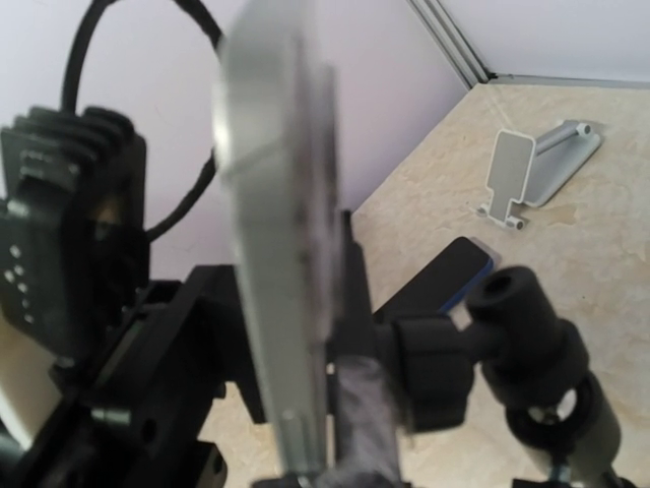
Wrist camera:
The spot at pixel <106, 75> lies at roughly 630 millimeters from the camera.
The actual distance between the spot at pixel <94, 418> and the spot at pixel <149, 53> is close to 610 millimeters.
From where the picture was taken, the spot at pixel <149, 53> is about 644 millimeters away.
